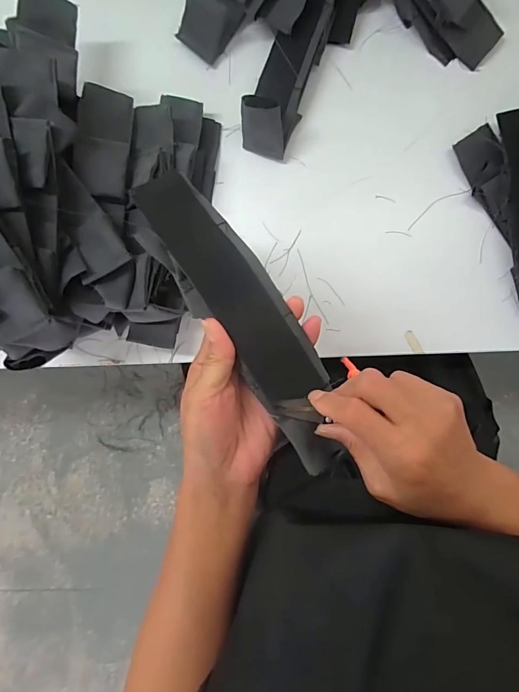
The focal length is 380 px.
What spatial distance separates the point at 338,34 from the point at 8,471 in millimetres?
1612

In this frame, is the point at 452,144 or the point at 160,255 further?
the point at 452,144

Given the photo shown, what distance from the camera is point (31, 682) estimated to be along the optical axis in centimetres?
157.5

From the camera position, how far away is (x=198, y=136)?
1.224 ft

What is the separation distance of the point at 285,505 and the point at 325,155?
33.5cm

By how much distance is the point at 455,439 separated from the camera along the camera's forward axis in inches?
8.41

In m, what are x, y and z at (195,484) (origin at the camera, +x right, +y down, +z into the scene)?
(-0.040, 0.090, 0.259)

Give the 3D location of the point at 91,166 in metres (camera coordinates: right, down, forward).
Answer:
(-0.146, -0.159, 0.339)

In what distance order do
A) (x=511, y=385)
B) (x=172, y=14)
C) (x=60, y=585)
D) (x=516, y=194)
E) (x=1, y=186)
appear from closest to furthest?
(x=1, y=186)
(x=516, y=194)
(x=172, y=14)
(x=511, y=385)
(x=60, y=585)

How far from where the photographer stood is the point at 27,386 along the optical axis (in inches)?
52.54

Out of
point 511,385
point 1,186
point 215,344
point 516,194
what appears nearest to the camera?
point 215,344

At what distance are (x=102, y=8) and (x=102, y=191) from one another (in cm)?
23.6

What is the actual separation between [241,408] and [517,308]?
0.303 meters

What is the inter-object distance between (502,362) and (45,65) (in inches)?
47.27

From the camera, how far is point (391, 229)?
1.243 ft

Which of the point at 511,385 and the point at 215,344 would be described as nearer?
the point at 215,344

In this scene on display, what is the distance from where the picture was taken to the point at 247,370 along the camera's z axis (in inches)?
9.96

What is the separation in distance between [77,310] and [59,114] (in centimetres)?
16.3

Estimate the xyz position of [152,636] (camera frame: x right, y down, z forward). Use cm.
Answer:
(-7.2, 19.9, 28.0)

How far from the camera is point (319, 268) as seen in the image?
39.2 cm

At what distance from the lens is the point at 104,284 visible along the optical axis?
1.113ft

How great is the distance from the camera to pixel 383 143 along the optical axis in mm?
371

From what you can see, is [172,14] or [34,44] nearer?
[34,44]
